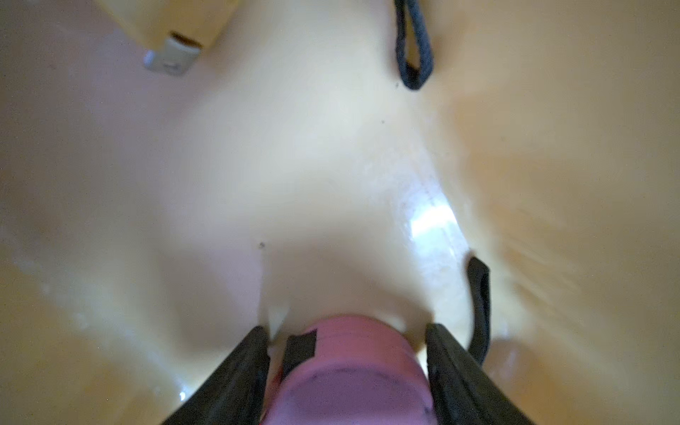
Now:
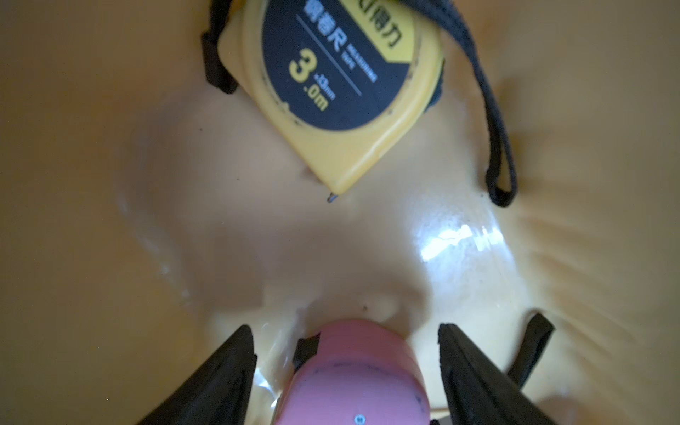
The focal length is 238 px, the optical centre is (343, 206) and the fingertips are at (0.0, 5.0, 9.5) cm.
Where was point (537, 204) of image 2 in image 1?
[459, 81]
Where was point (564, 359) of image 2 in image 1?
[505, 297]
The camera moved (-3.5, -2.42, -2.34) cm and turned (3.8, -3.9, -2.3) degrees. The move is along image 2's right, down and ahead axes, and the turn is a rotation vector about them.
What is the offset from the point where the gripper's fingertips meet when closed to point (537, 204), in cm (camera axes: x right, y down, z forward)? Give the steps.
Same point in image 1: (459, 81)
Lens distortion: small
Without the rotation = (459, 81) rotated by (-3.8, 3.9, 2.3) degrees = (480, 101)
Parallax in y = 101 − 204 = -103 px
Pixels from centre = 101 − 206 = -105 px
Depth = (focal length × move down − pixels from centre × move ahead) ÷ parallax = (238 × (-2.42) − (-105) × (-2.34)) ÷ (-103) = (-575.96 − 245.7) ÷ (-103) = -821.66 ÷ (-103) = 8.0 cm
Right of the camera = (x − centre x) × depth ÷ focal length = (537 − 343) × 8.0 ÷ 238 = 6.5 cm
Down from the camera = (y − centre y) × depth ÷ focal length = (204 − 206) × 8.0 ÷ 238 = -0.1 cm
Offset = (right, down, depth) − fingertips = (6.5, -0.1, 8.0) − (0.0, 5.0, 9.5) = (6.5, -5.1, -1.5) cm
Is that point where the fingertips would close? no
